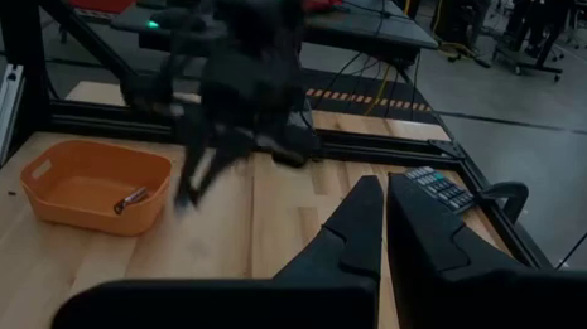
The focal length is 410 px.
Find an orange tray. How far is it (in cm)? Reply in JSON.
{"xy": [83, 175], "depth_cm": 54.4}
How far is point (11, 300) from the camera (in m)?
0.395
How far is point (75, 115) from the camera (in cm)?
65.9
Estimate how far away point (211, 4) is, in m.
0.362
